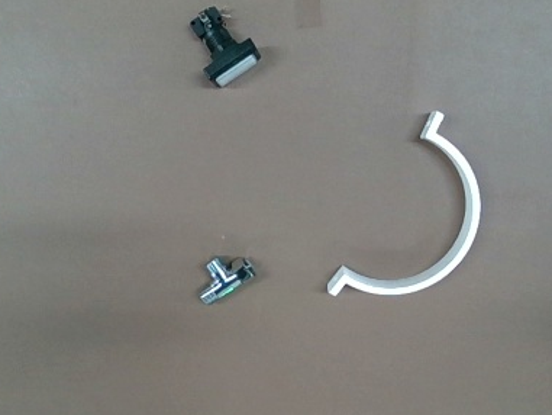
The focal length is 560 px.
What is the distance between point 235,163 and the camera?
21.30 inches

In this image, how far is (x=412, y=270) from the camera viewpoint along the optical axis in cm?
54.9

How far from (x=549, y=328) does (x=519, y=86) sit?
23.7 centimetres

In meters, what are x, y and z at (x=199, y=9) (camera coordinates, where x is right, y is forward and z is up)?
(-0.070, 0.524, 0.179)

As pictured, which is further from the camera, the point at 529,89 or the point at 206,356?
the point at 206,356

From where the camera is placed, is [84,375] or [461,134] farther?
[84,375]

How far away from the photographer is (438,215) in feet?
1.776

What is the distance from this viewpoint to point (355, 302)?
555 millimetres

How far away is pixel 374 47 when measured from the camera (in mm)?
524

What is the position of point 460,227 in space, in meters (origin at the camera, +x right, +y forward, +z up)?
(0.176, 0.542, -0.019)

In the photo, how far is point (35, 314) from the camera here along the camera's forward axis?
0.566 meters

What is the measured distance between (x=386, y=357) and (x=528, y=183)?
21.6cm

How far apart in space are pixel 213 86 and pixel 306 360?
11.21 inches

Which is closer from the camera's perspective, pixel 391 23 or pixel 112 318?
pixel 391 23

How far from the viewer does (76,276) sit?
1.837 ft

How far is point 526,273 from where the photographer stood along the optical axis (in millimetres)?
547

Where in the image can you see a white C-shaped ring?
(470, 221)

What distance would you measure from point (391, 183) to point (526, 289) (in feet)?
0.558
